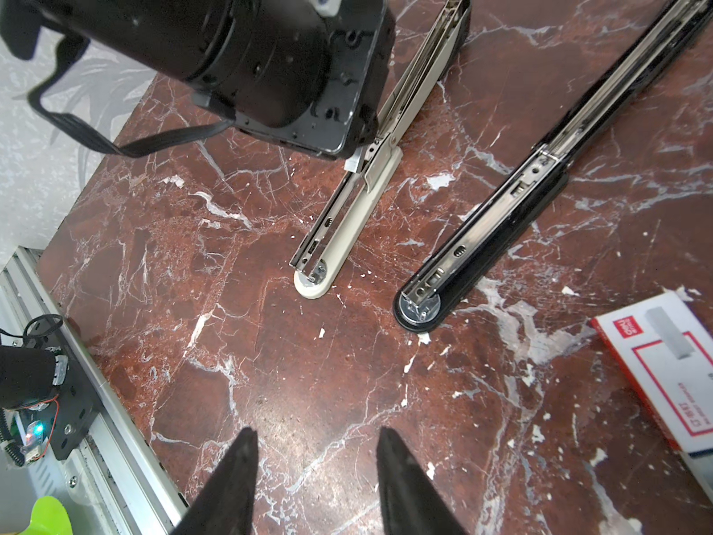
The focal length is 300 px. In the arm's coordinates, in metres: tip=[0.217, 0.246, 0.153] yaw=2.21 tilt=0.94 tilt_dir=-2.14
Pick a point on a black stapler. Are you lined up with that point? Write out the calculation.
Black stapler: at (499, 223)
Going straight down, the gripper lands at: (397, 418)
Gap right in the image ≈ 0.085 m
Gap up in the image ≈ 0.113 m
Image right, in the arm's axes = (cos(yaw), sin(yaw)) = (cos(2.21), sin(2.21)) = (-0.597, 0.803)
Image up, in the arm's axes = (-sin(yaw), cos(yaw)) = (-0.803, -0.597)
Move = gap right * image right + gap up * image up = 0.085 * (-0.597, 0.803) + 0.113 * (-0.803, -0.597) = (-0.141, 0.001) m
Goal = tip + move = (0.217, 0.246) + (-0.141, 0.001) = (0.076, 0.247) m
Distance to move = sqrt((-0.141)^2 + 0.001^2) = 0.141 m
Lined up (within 0.02 m)? 0.141 >= 0.02, so no
